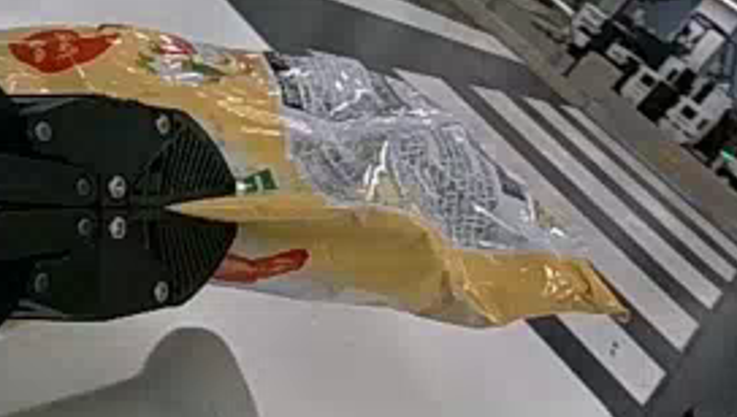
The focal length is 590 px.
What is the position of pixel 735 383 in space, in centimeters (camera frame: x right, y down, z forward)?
(183.0, 87.4, 277.8)

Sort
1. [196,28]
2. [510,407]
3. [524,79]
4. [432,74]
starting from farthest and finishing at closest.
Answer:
[524,79] > [432,74] > [196,28] > [510,407]

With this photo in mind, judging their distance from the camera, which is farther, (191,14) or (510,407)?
(191,14)

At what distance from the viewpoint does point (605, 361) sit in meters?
2.235

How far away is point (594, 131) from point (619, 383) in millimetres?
4113

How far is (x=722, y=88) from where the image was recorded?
28.556 feet

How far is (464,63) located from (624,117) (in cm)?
323.0

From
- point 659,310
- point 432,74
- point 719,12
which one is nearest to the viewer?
point 659,310

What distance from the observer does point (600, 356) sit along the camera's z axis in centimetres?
223.3

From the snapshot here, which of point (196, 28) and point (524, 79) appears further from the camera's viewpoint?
point (524, 79)

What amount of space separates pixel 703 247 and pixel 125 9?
4.938 metres

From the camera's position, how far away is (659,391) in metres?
2.281

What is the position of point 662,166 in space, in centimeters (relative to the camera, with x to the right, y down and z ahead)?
(329.9, -47.0, 632.4)

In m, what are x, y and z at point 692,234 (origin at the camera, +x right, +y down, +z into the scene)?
(2.726, 0.219, 4.725)

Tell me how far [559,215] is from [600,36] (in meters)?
6.097

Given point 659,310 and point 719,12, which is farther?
point 719,12

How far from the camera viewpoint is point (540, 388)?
48.1cm

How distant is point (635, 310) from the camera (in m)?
2.774

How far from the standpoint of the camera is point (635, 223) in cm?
398.0

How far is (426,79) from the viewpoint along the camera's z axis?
3.822 metres

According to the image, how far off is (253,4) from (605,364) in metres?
2.463

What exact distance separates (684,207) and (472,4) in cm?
345.5

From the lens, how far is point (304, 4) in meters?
3.666
